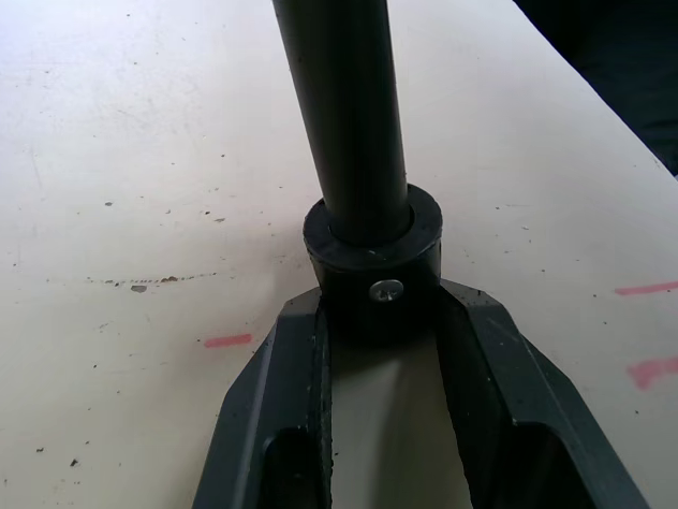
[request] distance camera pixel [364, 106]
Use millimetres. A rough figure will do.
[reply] 63 mm
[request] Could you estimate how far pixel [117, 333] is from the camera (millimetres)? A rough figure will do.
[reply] 107 mm
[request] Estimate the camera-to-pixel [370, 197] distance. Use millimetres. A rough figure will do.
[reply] 73 mm
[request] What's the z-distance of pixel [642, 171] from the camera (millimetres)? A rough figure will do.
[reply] 132 mm
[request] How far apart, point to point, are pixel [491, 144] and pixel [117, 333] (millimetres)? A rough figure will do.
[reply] 131 mm
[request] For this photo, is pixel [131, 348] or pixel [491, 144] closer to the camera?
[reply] pixel [131, 348]
